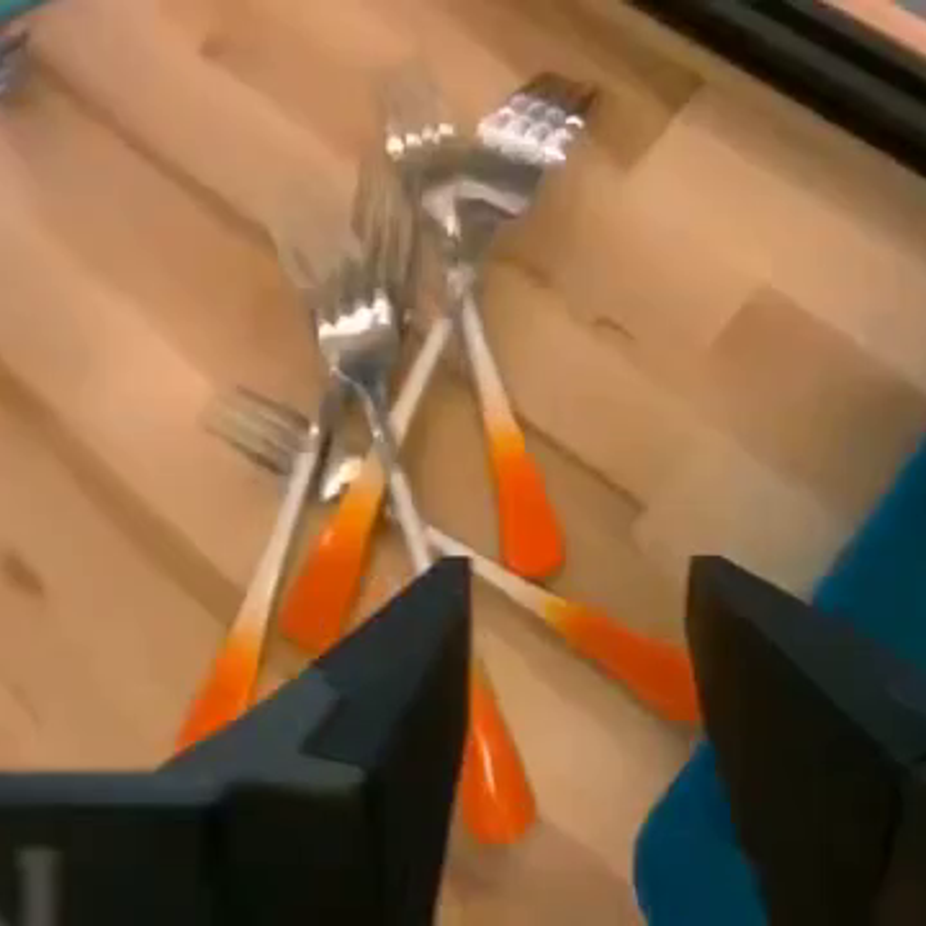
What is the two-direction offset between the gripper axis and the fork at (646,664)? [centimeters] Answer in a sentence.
In gripper coordinates, pointing the fingers straight at the fork at (646,664) calls for a shift of 2.7 cm to the right and 8.5 cm down.
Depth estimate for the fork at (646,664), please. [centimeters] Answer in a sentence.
The z-distance from the camera to the fork at (646,664) is 24.3 cm.
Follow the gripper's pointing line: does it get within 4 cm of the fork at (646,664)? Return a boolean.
false
